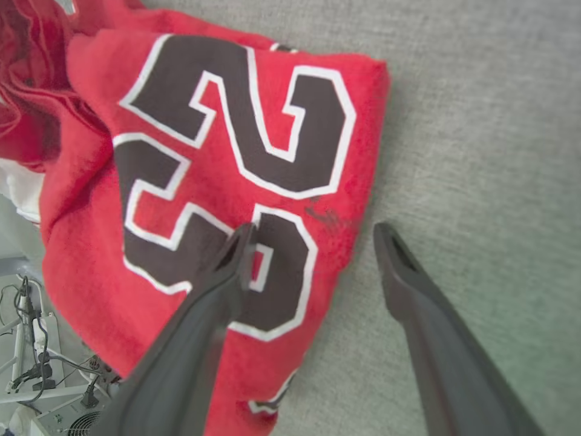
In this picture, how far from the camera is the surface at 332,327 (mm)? That's 123 millimeters.
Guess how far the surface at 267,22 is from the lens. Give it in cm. About 12.9 centimeters from the camera.
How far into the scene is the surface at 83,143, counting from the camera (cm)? Roughly 13.2 centimeters.
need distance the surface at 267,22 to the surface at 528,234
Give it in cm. Roughly 13.1 centimeters.
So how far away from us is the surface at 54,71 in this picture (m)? Somewhere near 0.143 meters.
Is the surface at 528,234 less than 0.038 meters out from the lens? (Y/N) N
